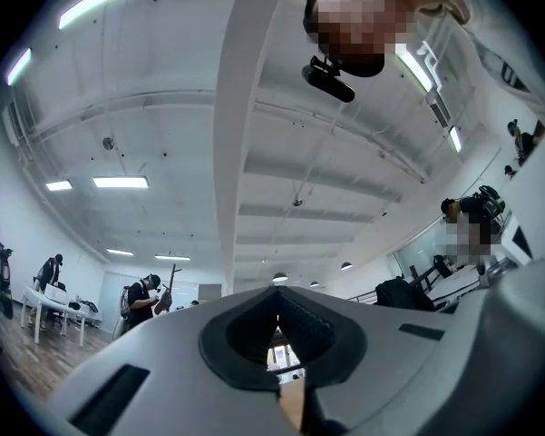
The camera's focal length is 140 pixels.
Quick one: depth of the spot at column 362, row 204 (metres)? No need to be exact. 3.9
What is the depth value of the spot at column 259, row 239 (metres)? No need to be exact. 4.7
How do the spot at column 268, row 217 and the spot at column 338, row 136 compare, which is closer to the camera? spot at column 338, row 136
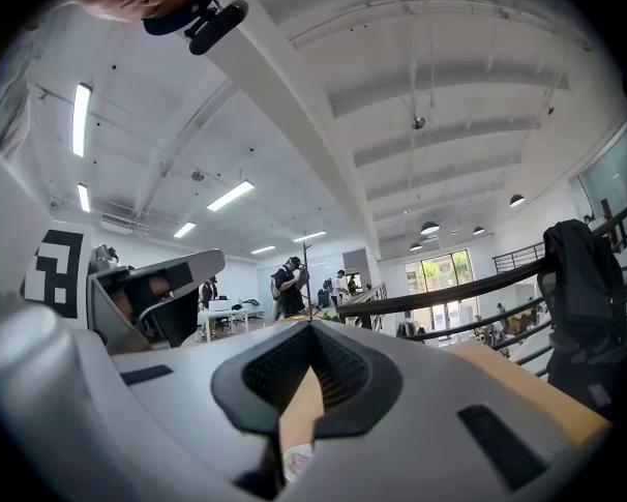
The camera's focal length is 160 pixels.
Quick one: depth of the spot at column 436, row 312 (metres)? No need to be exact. 5.3
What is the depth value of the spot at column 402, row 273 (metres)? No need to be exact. 5.6
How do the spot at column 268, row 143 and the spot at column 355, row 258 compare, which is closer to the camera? spot at column 268, row 143
